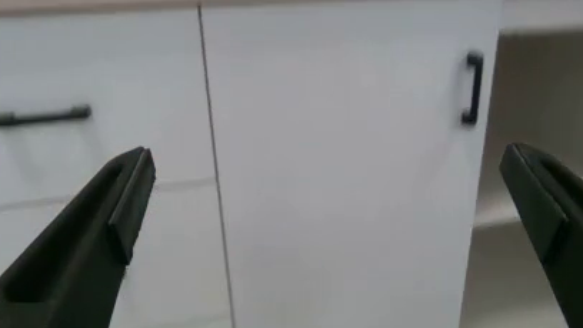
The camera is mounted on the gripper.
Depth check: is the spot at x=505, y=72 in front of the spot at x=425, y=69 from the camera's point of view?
No
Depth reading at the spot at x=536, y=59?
1.068 m
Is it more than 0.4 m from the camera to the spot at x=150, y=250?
Yes
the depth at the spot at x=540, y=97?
1.065 m
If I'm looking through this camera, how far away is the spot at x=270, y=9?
0.564 m
